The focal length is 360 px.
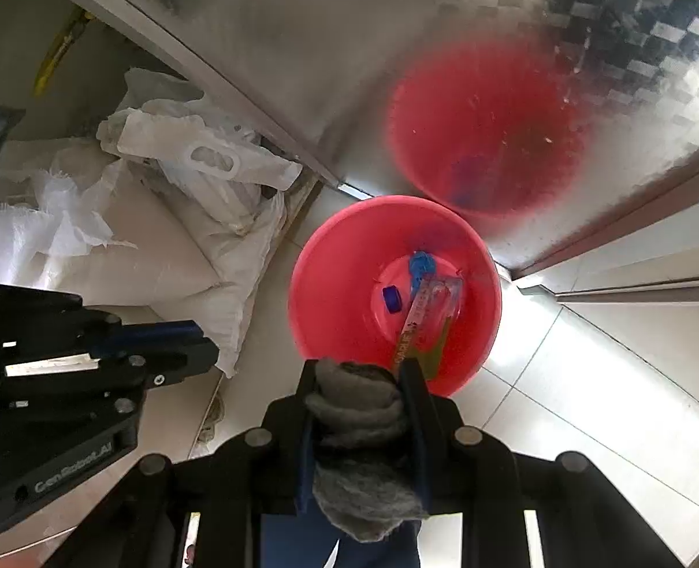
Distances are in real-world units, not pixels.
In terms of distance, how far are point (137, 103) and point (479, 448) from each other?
1.392 ft

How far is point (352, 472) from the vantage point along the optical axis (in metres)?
0.087

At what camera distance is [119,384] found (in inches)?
4.75

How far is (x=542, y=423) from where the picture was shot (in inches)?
19.94

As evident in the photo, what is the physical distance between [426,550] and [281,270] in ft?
2.070

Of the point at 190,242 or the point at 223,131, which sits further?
the point at 190,242

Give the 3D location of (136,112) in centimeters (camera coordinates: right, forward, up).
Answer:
(-23.2, 29.5, 18.3)

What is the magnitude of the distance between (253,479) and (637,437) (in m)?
0.712

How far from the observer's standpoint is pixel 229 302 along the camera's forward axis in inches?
20.20

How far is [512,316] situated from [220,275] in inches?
18.39

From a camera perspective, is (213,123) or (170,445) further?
(170,445)

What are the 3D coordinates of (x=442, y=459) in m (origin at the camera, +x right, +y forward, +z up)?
(0.021, 0.070, -0.040)

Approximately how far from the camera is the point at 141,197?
364 mm

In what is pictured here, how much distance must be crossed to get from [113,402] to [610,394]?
671 millimetres

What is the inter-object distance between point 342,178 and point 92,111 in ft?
1.133

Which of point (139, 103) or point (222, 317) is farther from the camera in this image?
point (222, 317)

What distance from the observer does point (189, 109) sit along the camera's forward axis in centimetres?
32.6

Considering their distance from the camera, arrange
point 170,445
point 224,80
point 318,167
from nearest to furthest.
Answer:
point 224,80 < point 318,167 < point 170,445

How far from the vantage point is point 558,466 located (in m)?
0.061

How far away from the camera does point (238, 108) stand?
277 mm

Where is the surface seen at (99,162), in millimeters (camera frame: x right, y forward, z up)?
(-278, 298, 132)

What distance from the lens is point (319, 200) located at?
0.584 m

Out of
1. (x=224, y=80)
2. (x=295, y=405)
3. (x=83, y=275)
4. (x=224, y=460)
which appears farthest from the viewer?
(x=83, y=275)
